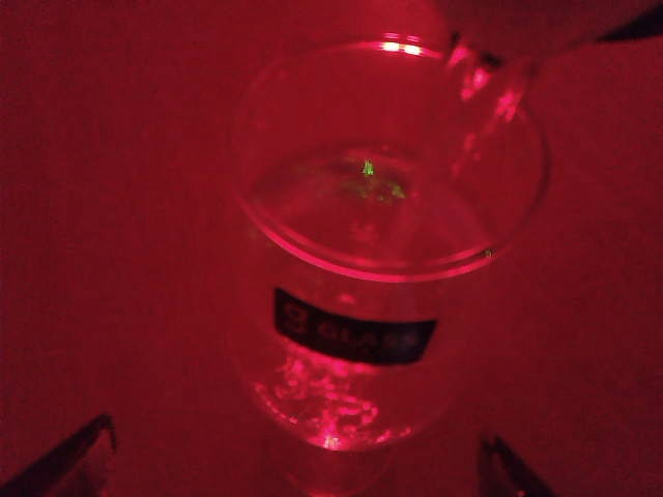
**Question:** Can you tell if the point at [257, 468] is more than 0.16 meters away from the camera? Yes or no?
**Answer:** Yes.

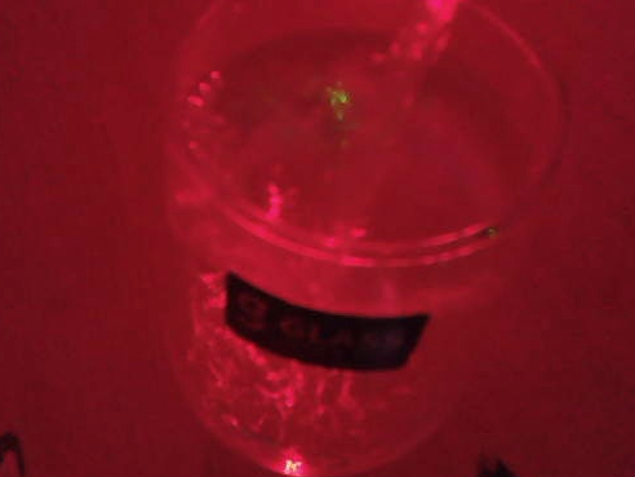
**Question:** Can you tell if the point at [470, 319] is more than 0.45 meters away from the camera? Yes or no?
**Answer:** No.

